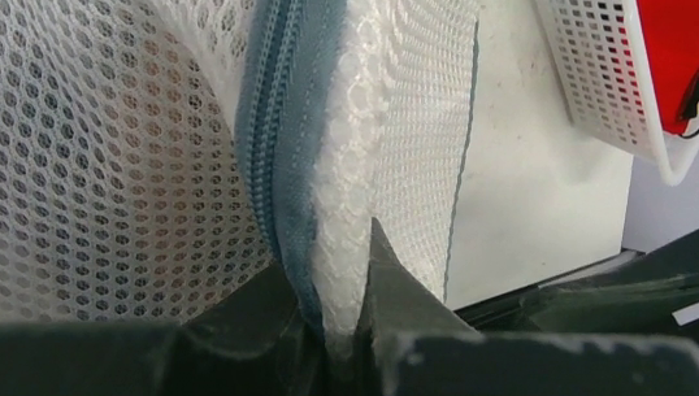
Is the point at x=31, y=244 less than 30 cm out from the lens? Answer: yep
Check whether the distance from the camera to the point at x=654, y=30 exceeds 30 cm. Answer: yep
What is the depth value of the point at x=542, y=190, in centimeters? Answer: 55.4
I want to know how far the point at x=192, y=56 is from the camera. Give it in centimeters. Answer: 9.8
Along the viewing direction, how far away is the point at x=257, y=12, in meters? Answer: 0.085
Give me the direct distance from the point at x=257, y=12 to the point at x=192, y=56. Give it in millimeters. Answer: 19
